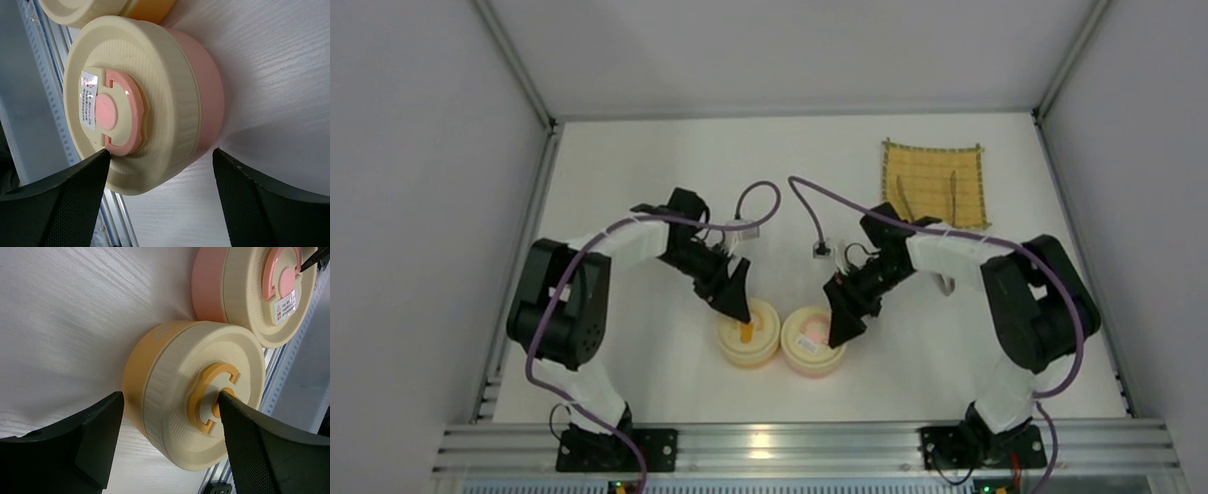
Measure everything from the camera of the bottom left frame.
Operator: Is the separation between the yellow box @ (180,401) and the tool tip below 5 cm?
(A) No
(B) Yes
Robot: (B) Yes
